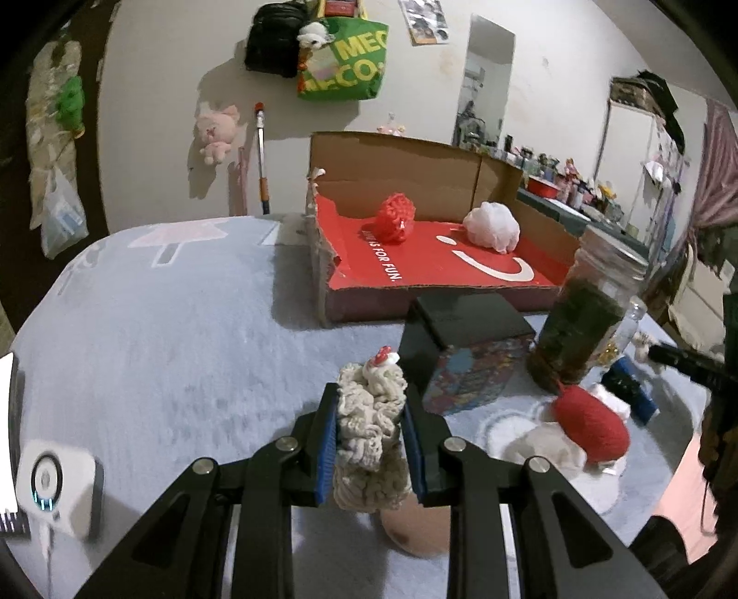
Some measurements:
For the beige knitted scrunchie at (369, 433) versus the spot at (320, 236), closer to the camera is the beige knitted scrunchie at (369, 433).
For the cardboard box at (415, 156) versus the red puff at (395, 217), closer to the camera is the red puff.
For the white puff at (491, 226) versus the spot at (175, 117), closer to the camera is the white puff at (491, 226).
